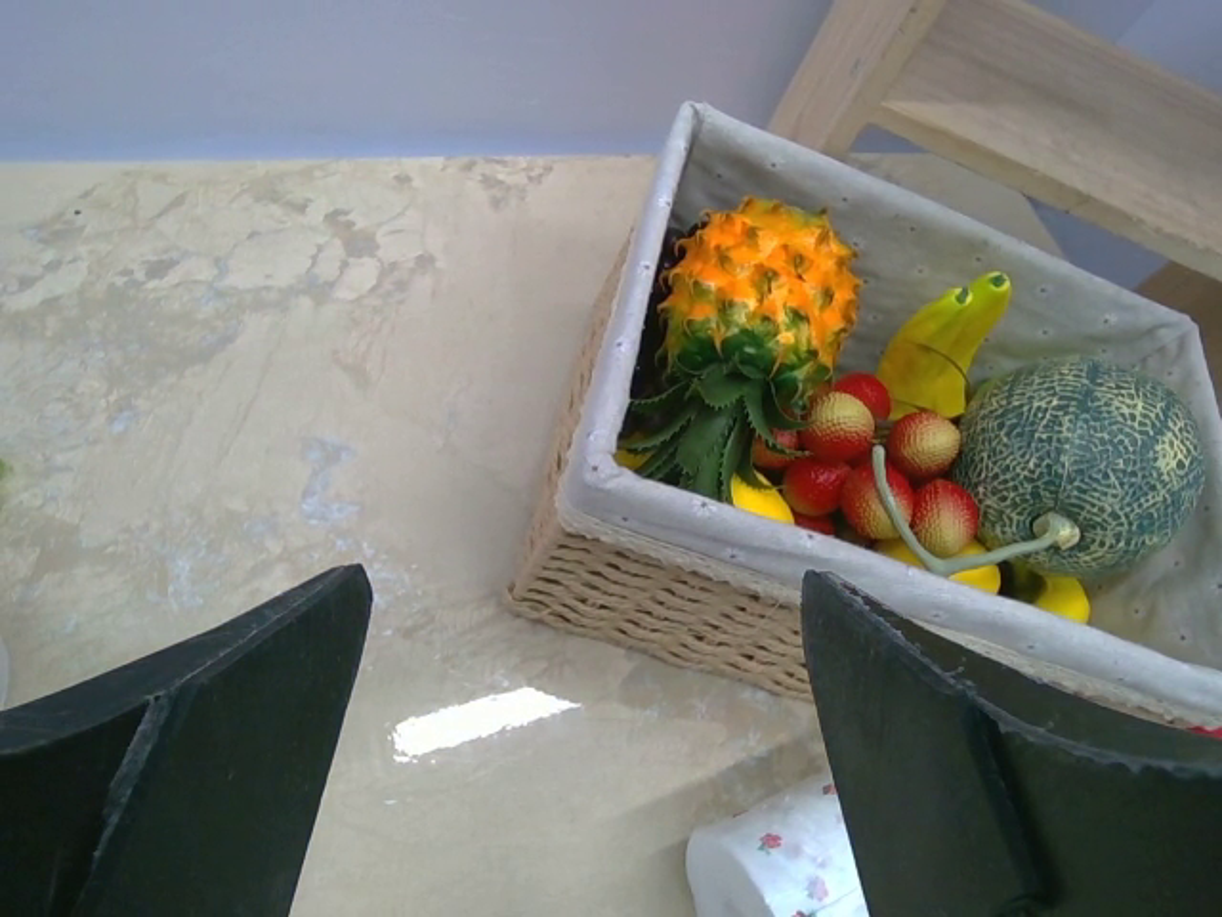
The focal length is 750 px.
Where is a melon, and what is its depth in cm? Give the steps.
Pixel: (1079, 459)
Edges: (1058, 574), (1100, 362)
Apparent size = sqrt((1100 - 1058)^2 + (574 - 362)^2) = 216 px
Actual size: about 11.1 cm
Distance from the camera = focal length * actual size / apparent size = 750 * 11.1 / 216 = 38.5 cm
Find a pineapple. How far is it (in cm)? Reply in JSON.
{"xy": [758, 287], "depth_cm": 34.8}
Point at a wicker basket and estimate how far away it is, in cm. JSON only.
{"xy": [631, 574], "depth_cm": 36.3}
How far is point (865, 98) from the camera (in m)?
0.406
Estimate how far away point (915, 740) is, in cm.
9.3
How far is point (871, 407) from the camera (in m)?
0.457
